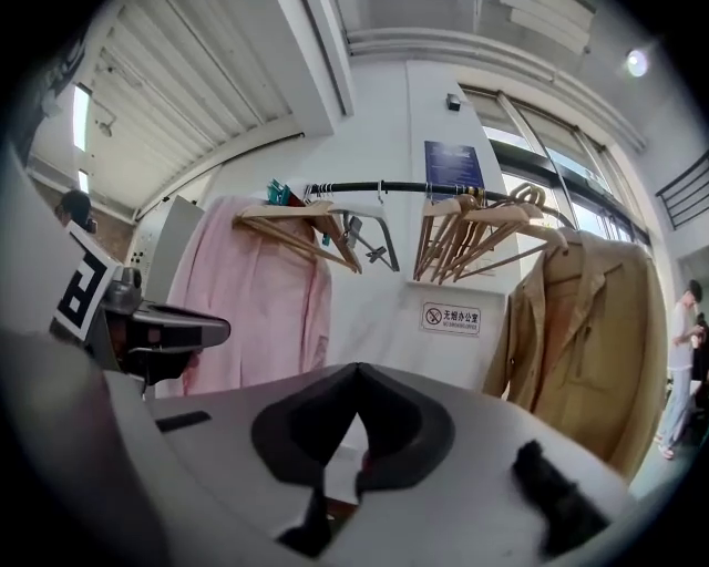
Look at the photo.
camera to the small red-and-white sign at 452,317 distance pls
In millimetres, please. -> 613 mm or so.
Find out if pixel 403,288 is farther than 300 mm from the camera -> yes
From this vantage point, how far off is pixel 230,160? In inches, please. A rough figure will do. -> Approximately 51 in.
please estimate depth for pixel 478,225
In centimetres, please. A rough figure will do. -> It's roughly 38 cm from the lens.
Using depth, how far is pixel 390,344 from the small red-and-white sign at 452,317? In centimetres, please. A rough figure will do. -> Estimated: 28 cm.
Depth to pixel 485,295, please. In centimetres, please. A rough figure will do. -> I'd say 60 cm.
